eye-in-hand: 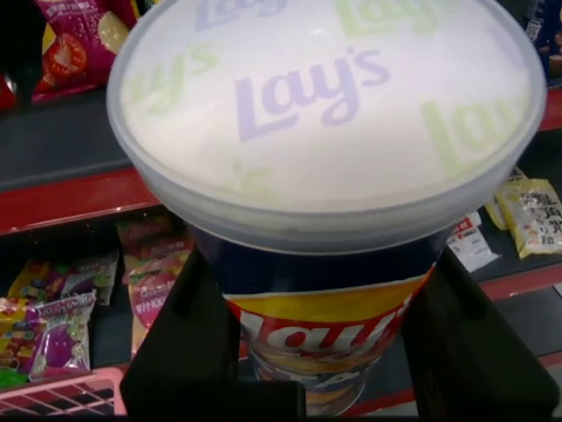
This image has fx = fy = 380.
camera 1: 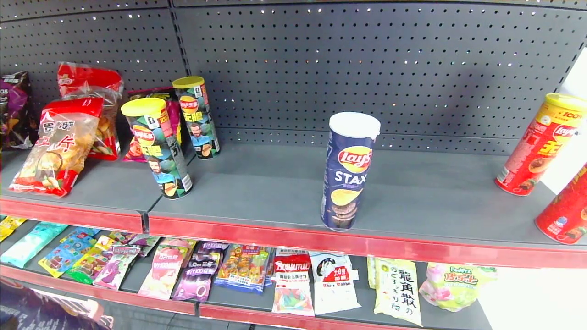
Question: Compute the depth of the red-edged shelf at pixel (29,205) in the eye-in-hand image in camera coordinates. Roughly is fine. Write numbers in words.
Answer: thirty-six centimetres

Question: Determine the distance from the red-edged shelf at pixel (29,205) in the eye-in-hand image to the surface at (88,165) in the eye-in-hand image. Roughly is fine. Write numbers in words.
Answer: seven centimetres

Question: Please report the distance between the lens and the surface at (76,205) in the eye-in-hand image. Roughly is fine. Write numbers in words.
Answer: thirty-seven centimetres

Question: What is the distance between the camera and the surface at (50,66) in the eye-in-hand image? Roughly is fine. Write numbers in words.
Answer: forty-six centimetres

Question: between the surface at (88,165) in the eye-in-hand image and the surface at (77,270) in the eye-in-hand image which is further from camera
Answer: the surface at (77,270) in the eye-in-hand image

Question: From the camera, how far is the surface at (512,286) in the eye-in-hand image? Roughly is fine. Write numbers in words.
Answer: seventy-two centimetres

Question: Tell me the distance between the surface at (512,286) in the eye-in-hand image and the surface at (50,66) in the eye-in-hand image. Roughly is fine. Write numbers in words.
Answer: eighty-three centimetres

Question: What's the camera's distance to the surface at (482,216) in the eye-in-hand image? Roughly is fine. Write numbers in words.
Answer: seventy-nine centimetres

